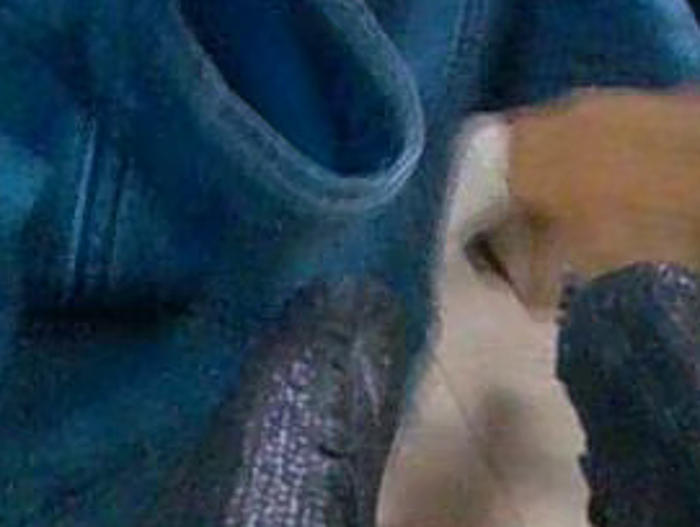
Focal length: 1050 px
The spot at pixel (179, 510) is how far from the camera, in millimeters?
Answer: 67 millimeters
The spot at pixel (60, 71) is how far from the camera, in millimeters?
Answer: 235 millimeters
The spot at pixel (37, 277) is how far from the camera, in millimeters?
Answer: 248 millimeters
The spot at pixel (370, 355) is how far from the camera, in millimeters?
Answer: 81 millimeters
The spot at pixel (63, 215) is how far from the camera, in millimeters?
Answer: 245 millimeters
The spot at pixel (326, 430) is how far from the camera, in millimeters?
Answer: 72 millimeters
